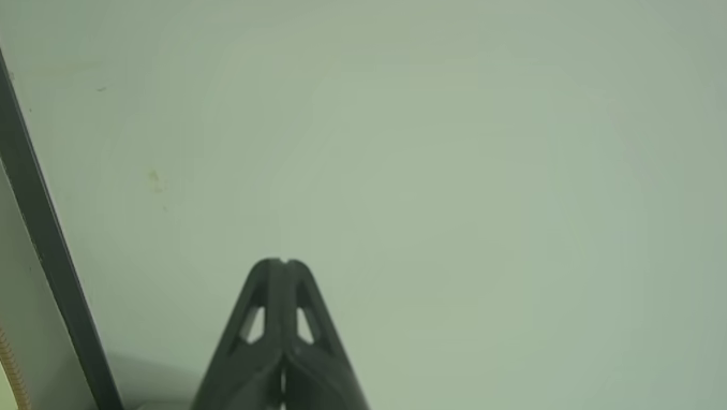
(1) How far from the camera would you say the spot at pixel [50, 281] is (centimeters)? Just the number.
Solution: 65.0
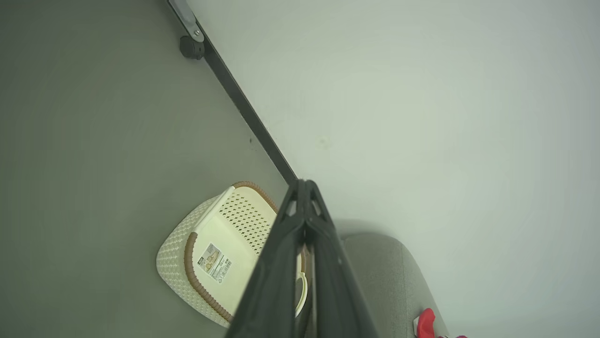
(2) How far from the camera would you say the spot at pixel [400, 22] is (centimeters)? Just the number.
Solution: 49.6
